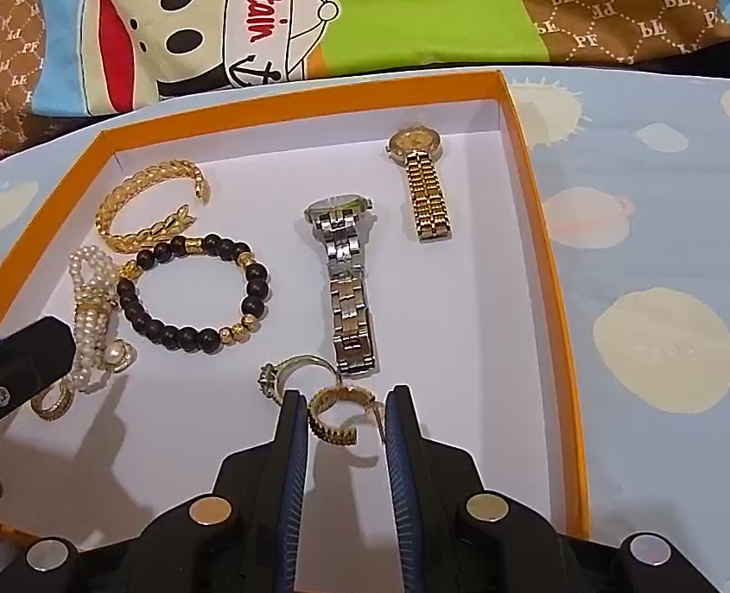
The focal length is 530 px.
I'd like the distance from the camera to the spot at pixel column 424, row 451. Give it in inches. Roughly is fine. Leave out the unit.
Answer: 4
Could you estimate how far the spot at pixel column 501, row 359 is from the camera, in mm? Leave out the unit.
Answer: 155
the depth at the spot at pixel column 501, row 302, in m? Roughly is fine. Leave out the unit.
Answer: 0.17
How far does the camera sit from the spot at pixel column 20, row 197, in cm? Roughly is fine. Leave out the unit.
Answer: 30
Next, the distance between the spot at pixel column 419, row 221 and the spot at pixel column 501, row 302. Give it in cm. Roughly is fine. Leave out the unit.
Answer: 5
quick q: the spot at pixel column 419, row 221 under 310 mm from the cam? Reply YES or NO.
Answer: YES
